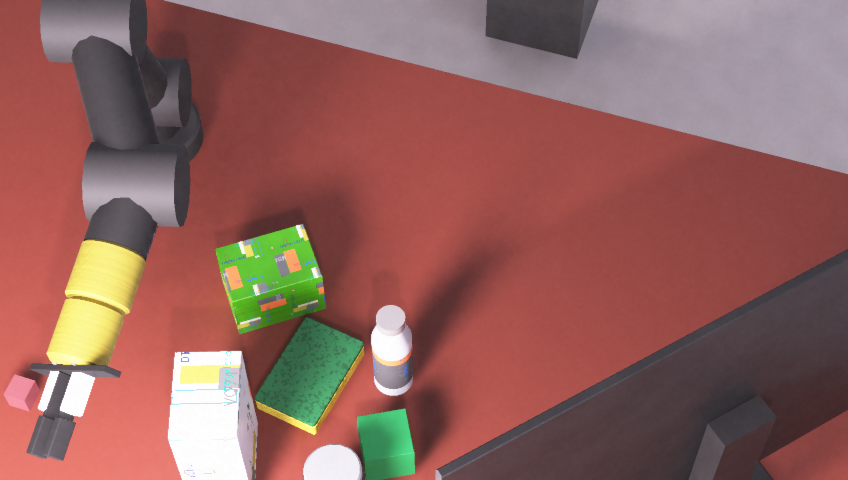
<question>Teleop here, how wide is the box located at [271, 278] so I can set the jaws? A rough figure will do. Reply in plain English.</question>
<answer>The span of the box located at [271, 278] from edge to edge is 0.1 m.</answer>
<question>Please, the length of the sponge located at [310, 375]? A rough figure will do. Reply in plain English.</question>
<answer>Physically, the sponge located at [310, 375] is about 0.1 m in length.</answer>
<question>is the sponge located at [310, 375] thinner than 0.04 m across
Answer yes or no.</question>
<answer>no</answer>
<question>Let me know the depth of the bottle located at [392, 351]. A rough figure will do. Reply in plain English.</question>
<answer>The bottle located at [392, 351] is at a depth of 1.5 m.</answer>
<question>Camera distance of the box located at [271, 278]? A rough figure will do. Reply in plain English.</question>
<answer>The box located at [271, 278] is at a depth of 1.6 m.</answer>
